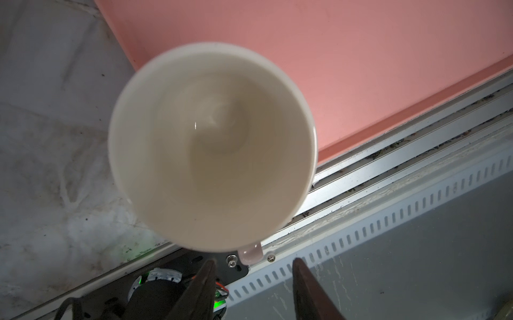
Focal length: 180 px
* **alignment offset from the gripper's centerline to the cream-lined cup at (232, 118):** 1.6 cm to the left / 5.5 cm up
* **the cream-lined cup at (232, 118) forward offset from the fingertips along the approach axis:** 9.3 cm
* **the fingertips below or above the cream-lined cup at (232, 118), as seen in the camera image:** below
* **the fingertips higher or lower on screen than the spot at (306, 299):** higher
